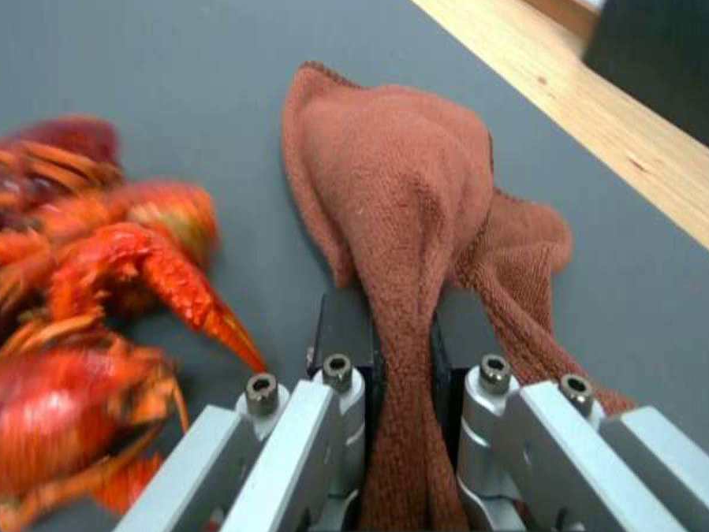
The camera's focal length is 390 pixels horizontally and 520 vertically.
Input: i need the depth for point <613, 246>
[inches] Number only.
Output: 8
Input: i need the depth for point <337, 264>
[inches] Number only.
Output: 6
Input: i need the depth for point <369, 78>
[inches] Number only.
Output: 10
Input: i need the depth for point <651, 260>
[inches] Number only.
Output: 8
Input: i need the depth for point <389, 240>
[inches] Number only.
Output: 4
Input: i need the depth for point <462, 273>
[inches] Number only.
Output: 6
